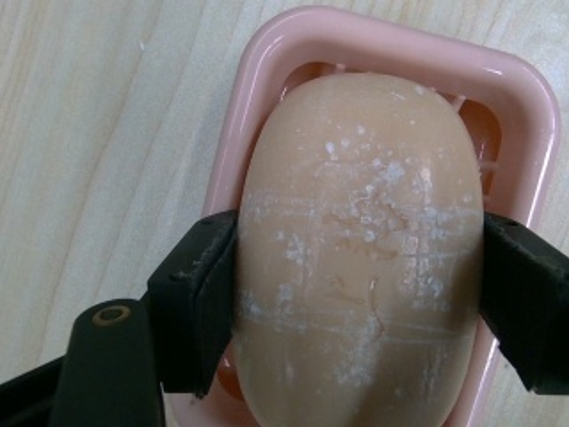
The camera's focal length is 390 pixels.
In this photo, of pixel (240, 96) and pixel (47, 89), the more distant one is pixel (47, 89).
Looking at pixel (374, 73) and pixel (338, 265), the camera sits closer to pixel (338, 265).
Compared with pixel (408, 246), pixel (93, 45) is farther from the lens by 60 mm.
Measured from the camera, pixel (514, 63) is 93 mm away.
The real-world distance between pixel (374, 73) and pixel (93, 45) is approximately 95 mm.
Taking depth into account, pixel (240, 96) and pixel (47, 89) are 78 mm apart.
